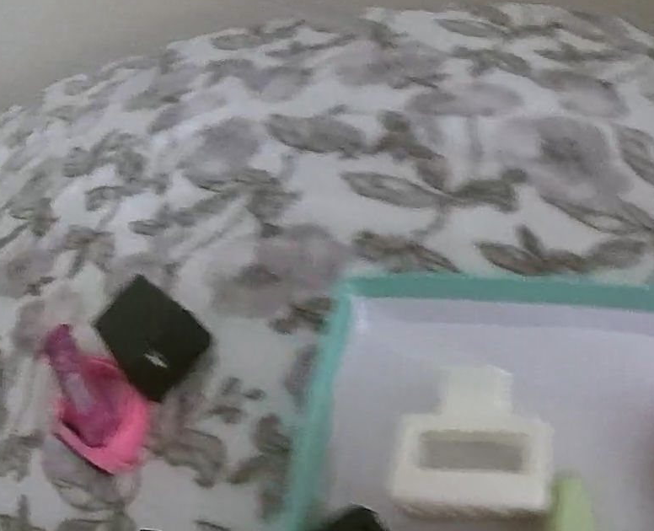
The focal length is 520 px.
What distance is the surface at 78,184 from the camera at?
~38.7 cm
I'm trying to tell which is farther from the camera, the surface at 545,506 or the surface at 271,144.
The surface at 271,144
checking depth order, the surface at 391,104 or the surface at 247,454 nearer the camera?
The surface at 247,454
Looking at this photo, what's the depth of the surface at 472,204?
~25.8 cm
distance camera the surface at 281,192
~29.7 cm
